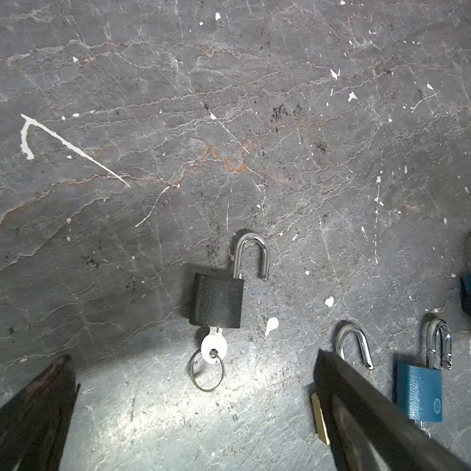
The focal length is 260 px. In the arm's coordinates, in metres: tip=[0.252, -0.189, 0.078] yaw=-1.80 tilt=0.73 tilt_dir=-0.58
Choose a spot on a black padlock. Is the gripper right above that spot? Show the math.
Black padlock: pixel (218, 295)
Where the gripper would land: (163, 339)
Offset right in the picture: about 0.030 m
Offset up in the picture: about 0.025 m
Picture right, in the arm's axes = (cos(yaw), sin(yaw)) = (cos(-1.80), sin(-1.80)) = (-0.227, -0.974)
Picture up, in the arm's axes = (-sin(yaw), cos(yaw)) = (0.974, -0.227)
Move = offset right * picture right + offset up * picture up = 0.030 * (-0.227, -0.974) + 0.025 * (0.974, -0.227) = (0.018, -0.035) m
Goal = tip + move = (0.252, -0.189) + (0.018, -0.035) = (0.270, -0.224) m
Length of the move = sqrt(0.018^2 + (-0.035)^2) = 0.039 m
Lined up (within 0.02 m)? 0.039 >= 0.02, so no
